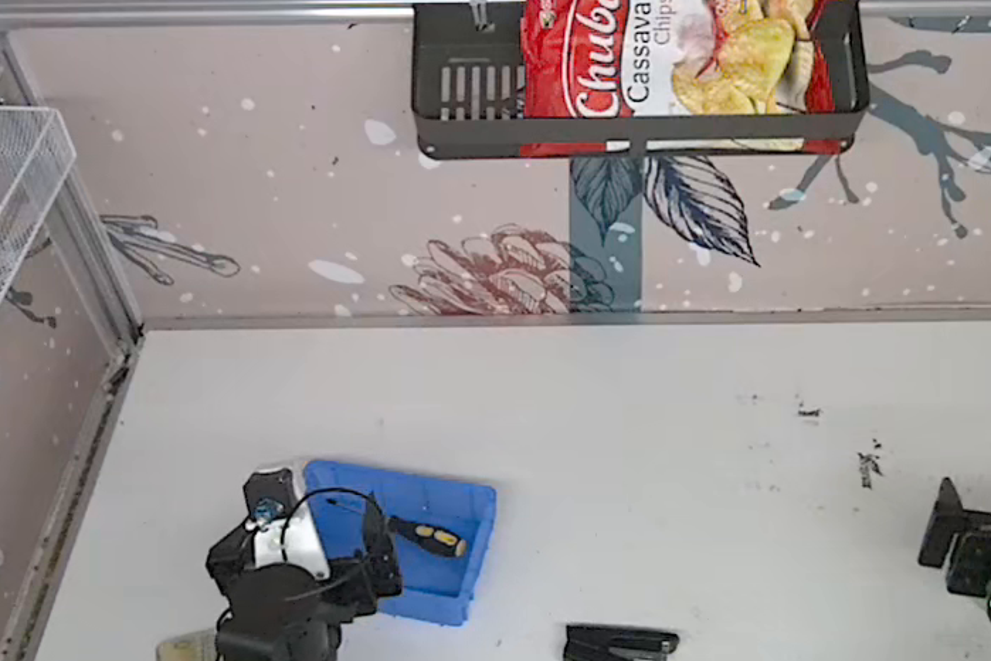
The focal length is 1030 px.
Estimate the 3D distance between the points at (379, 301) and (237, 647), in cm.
67.8
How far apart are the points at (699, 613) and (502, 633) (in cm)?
18.8
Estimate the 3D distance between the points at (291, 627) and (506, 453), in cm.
48.3
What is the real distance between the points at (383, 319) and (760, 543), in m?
0.54
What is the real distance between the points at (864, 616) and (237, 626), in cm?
64.7
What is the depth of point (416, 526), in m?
1.02
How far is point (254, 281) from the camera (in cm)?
123.1
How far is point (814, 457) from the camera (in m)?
1.11
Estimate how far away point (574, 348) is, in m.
1.25
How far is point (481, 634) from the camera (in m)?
0.98
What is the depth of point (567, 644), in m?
0.94
